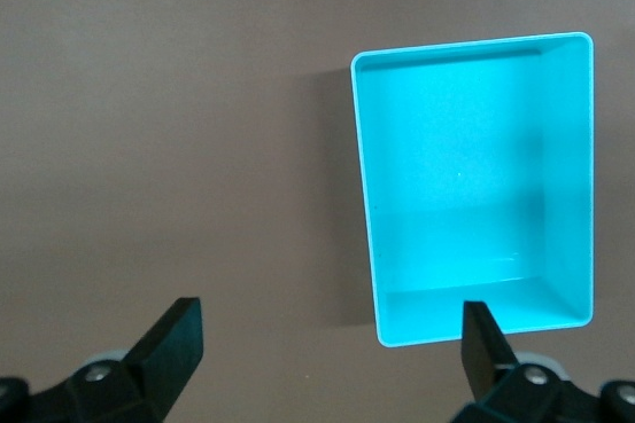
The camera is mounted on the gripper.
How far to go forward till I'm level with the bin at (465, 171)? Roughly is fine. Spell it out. three hundred ninety millimetres
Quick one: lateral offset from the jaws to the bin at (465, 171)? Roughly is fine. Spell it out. one hundred thirty-nine millimetres to the right
